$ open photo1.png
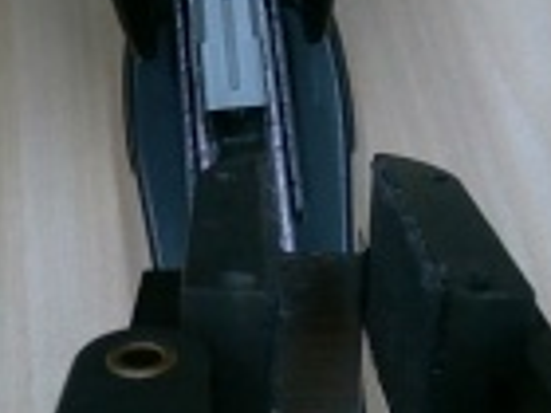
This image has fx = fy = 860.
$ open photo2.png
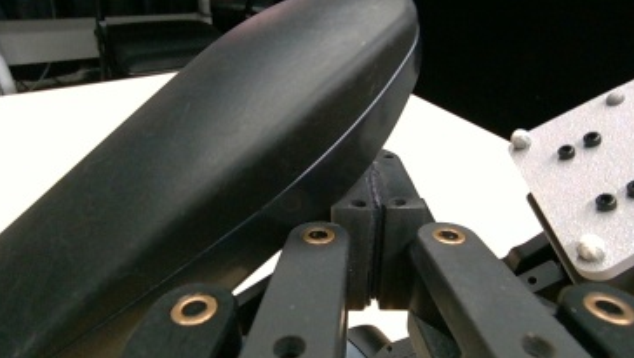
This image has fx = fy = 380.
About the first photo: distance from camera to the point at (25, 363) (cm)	19.6
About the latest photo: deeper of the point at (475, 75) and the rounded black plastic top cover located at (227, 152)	point at (475, 75)
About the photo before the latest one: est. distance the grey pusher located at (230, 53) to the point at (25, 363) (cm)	8.6
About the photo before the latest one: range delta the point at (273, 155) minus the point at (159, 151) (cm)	-2.6
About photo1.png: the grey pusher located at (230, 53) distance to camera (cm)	17.1
